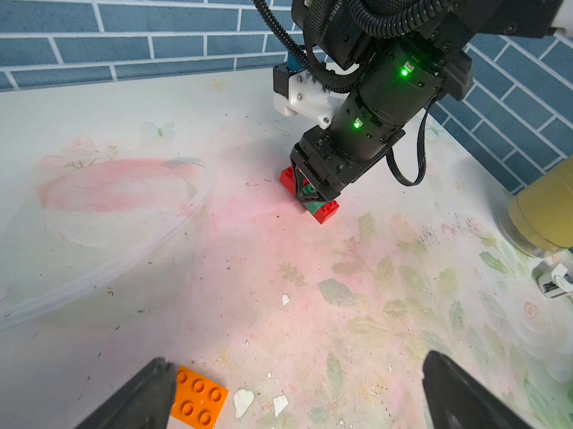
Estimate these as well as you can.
1. How distant is the orange brick at x=199, y=398 from the gripper fingertips?
0.177 meters
